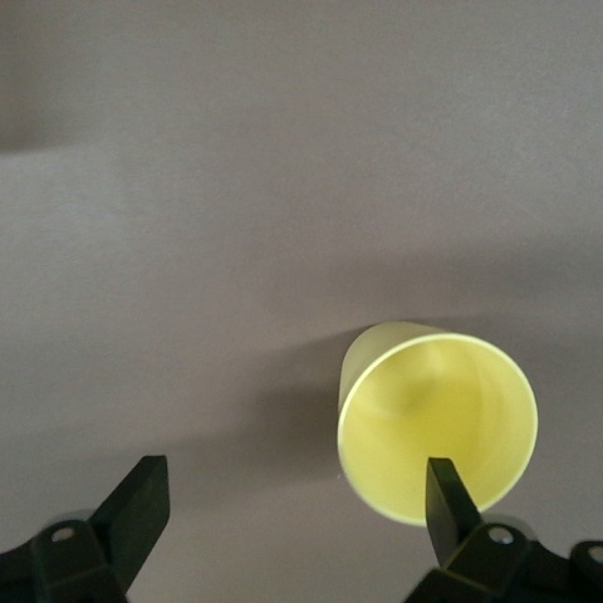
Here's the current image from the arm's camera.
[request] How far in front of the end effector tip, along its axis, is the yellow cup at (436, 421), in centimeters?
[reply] 8.4 cm
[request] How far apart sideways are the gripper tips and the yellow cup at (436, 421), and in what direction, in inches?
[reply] right by 2.6 in
